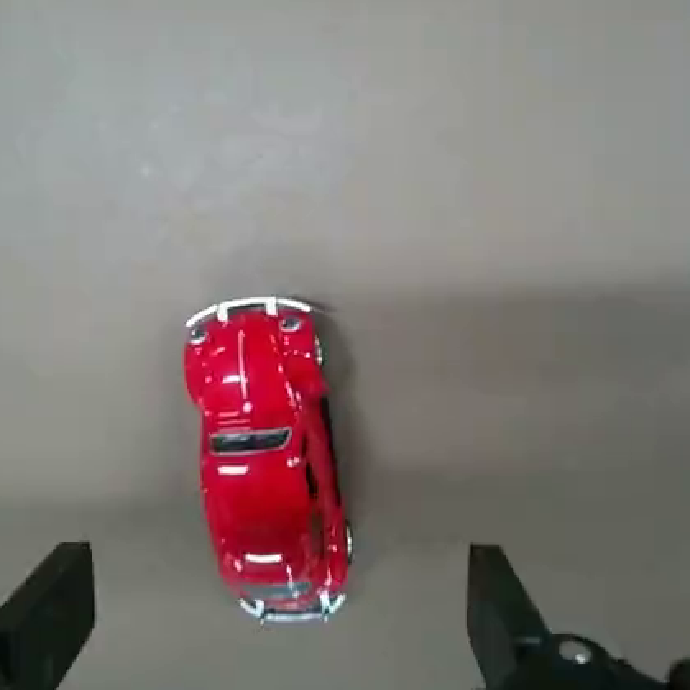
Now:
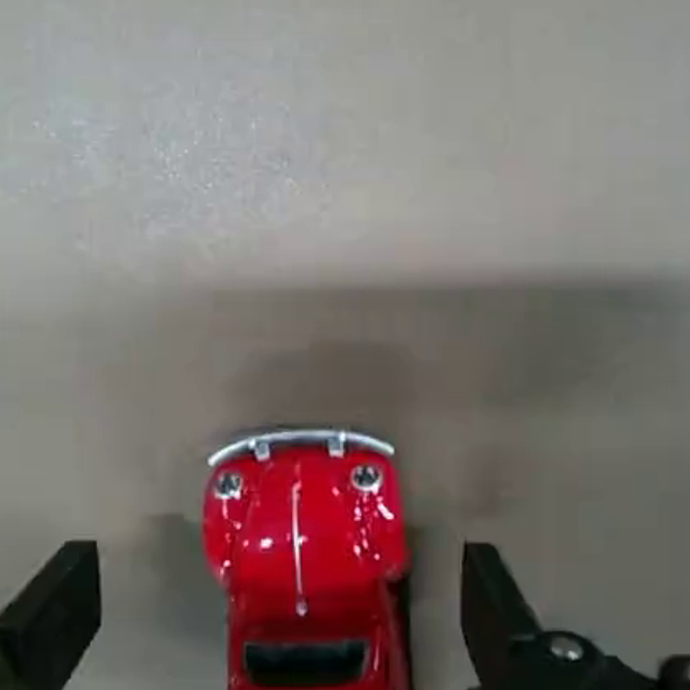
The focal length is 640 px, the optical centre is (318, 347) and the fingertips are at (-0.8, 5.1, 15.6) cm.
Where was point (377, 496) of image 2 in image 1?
[298, 337]
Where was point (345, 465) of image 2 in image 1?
[277, 320]
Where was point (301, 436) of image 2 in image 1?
[251, 302]
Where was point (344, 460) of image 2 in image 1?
[276, 317]
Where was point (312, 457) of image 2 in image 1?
[256, 316]
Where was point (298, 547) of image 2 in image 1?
[244, 374]
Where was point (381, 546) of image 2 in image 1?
[302, 367]
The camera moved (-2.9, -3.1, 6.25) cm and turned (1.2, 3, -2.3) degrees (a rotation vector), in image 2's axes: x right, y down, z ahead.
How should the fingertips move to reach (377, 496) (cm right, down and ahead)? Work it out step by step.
Same point in image 1: (298, 337)
Lens distortion: small
With the camera's turn undone = (298, 337) rotated by (-1.2, -3, 2.3) degrees = (265, 349)
Shift in y = 349 − 496 = -147 px
Pixels from centre = 349 − 347 = 2 px
Depth = (focal length × move down − pixels from centre × move ahead) ÷ shift = (640 × (-3.1) − 2 × 6.25) ÷ (-147) = (-1984 − 12.5) ÷ (-147) = -1996.5 ÷ (-147) = 13.6 cm
Right of the camera = (x − centre x) × depth ÷ focal length = (377 − 318) × 13.6 ÷ 640 = 1.3 cm
Down from the camera = (y − centre y) × depth ÷ focal length = (496 − 347) × 13.6 ÷ 640 = 3.2 cm
Offset = (right, down, depth) − fingertips = (1.3, 3.2, 13.6) − (-0.8, 5.1, 15.6) = (2.1, -1.9, -2.0) cm
Between the fingers? no
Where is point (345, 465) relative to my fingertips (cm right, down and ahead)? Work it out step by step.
Same point in image 1: (277, 320)
Lens distortion: small
With the camera's turn undone = (277, 320) rotated by (-1.2, -3, 2.3) degrees = (244, 331)
Shift in y = 331 − 465 = -134 px
Pixels from centre = 331 − 347 = -16 px
Depth = (focal length × move down − pixels from centre × move ahead) ÷ shift = (640 × (-3.1) − (-16) × 6.25) ÷ (-134) = (-1984 − (-100)) ÷ (-134) = -1884 ÷ (-134) = 14.1 cm
Right of the camera = (x − centre x) × depth ÷ focal length = (345 − 318) × 14.1 ÷ 640 = 0.6 cm
Down from the camera = (y − centre y) × depth ÷ focal length = (465 − 347) × 14.1 ÷ 640 = 2.6 cm
Offset = (right, down, depth) − fingertips = (0.6, 2.6, 14.1) − (-0.8, 5.1, 15.6) = (1.4, -2.5, -1.5) cm
Between the fingers? no
